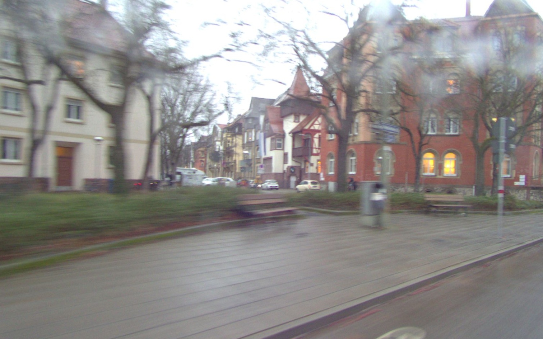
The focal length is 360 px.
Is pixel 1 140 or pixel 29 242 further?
pixel 1 140

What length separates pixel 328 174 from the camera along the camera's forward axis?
42969 millimetres

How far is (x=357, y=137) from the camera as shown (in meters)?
37.7

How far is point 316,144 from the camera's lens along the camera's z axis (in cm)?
5537

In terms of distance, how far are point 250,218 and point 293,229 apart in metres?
1.32

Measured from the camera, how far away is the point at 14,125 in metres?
22.1

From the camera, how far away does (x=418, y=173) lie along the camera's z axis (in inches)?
1301

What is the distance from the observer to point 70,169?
25315mm

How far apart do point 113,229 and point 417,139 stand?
34886 millimetres

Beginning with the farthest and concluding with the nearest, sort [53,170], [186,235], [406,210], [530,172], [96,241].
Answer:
1. [530,172]
2. [53,170]
3. [406,210]
4. [186,235]
5. [96,241]

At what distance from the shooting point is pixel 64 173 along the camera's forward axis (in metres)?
25.0

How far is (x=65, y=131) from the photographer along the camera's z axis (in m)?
24.5

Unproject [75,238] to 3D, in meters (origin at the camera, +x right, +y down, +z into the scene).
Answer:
(-3.22, 1.09, 5.74)

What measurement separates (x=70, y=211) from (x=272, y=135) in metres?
55.9

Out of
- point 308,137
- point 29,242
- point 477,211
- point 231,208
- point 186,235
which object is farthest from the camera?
point 308,137

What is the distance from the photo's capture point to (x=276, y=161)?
60426mm

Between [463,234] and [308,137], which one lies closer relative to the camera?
[463,234]

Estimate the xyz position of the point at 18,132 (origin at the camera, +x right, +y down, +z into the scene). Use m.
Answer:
(-16.11, -2.27, 22.26)

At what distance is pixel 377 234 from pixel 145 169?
775 inches

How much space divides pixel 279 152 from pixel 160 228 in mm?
53427

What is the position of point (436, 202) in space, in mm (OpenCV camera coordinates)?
(7113, 1364, 15630)

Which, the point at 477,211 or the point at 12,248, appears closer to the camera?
the point at 12,248

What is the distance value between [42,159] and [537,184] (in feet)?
135
